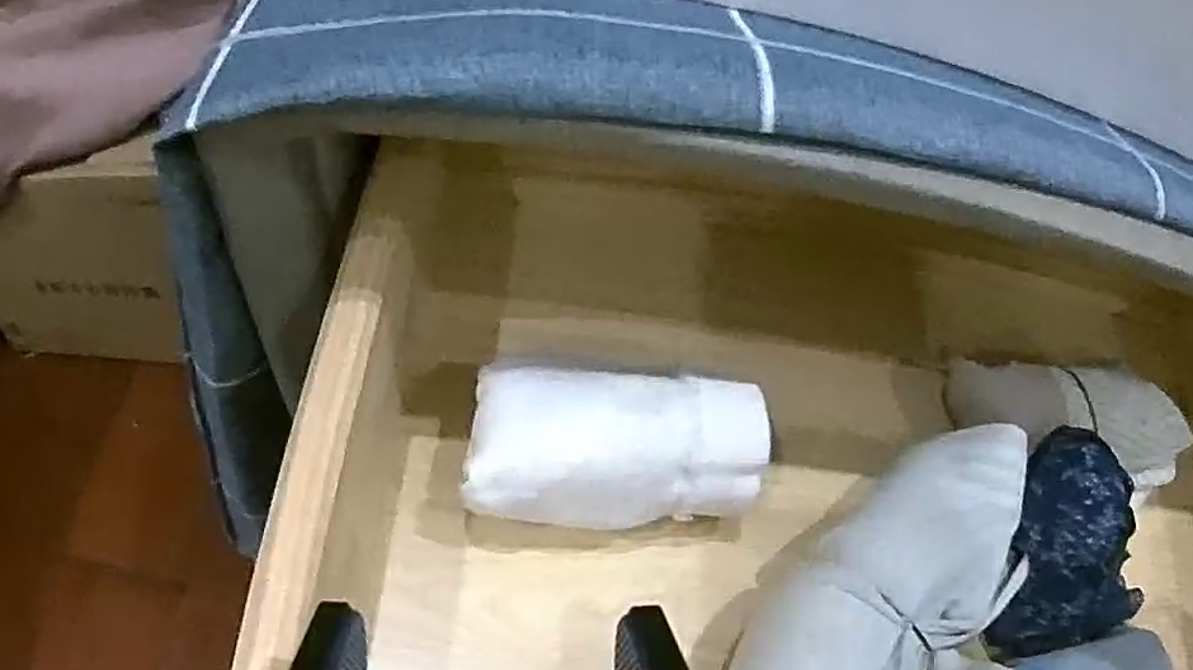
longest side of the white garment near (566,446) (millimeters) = 88
